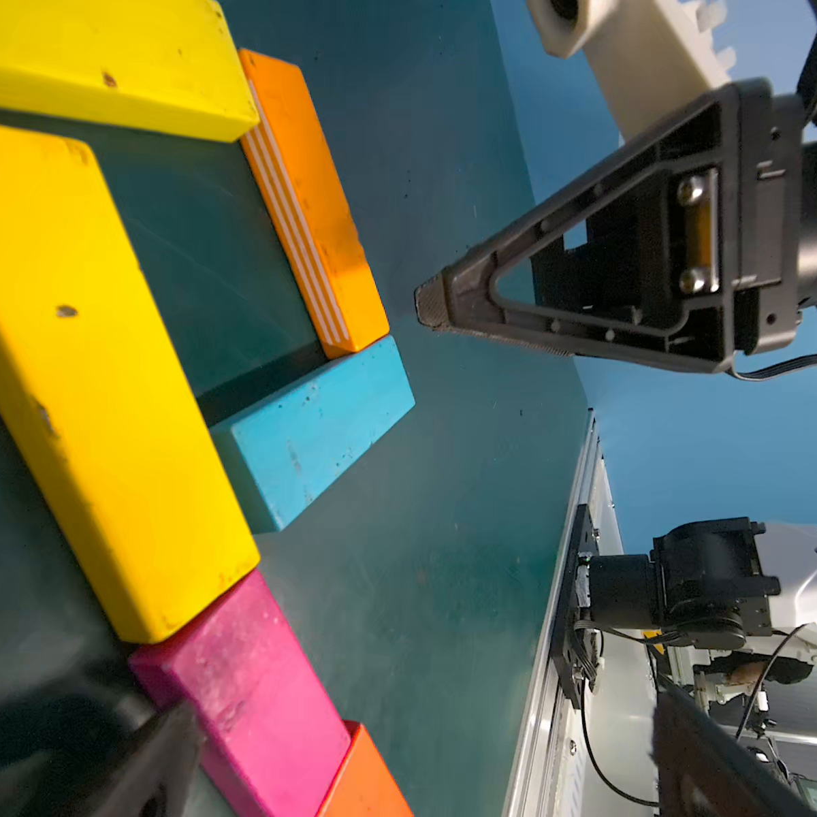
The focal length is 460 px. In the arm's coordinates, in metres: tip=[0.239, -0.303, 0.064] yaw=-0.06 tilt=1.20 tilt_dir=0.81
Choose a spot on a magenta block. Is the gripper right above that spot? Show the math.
Magenta block: pixel (231, 662)
Going straight down, the gripper lands at: (290, 678)
Offset right in the picture ≈ -0.018 m
Offset up in the picture ≈ 0.006 m
Picture right, in the arm's axes = (cos(yaw), sin(yaw)) = (cos(-0.06), sin(-0.06)) = (0.998, -0.060)
Picture up, in the arm's axes = (-sin(yaw), cos(yaw)) = (0.060, 0.998)
Move = offset right × picture right + offset up × picture up = -0.018 × (0.998, -0.060) + 0.006 × (0.060, 0.998) = (-0.018, 0.007) m
Goal = tip + move = (0.239, -0.303) + (-0.018, 0.007) = (0.221, -0.296) m
Distance to move = √((-0.018)² + 0.007²) = 0.019 m
Lined up (within 0.02 m)? 0.019 < 0.02, so yes
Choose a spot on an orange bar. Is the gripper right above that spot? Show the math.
Orange bar: pixel (285, 146)
Going straight down, the gripper lands at: (290, 678)
Offset right in the picture ≈ -0.023 m
Offset up in the picture ≈ 0.138 m
Picture right, in the arm's axes = (cos(yaw), sin(yaw)) = (cos(-0.06), sin(-0.06)) = (0.998, -0.060)
Picture up, in the arm's axes = (-sin(yaw), cos(yaw)) = (0.060, 0.998)
Move = offset right × picture right + offset up × picture up = -0.023 × (0.998, -0.060) + 0.138 × (0.060, 0.998) = (-0.015, 0.139) m
Goal = tip + move = (0.239, -0.303) + (-0.015, 0.139) = (0.224, -0.164) m
Distance to move = √((-0.015)² + 0.139²) = 0.140 m
Lined up (within 0.02 m)? 0.140 ≥ 0.02, so no
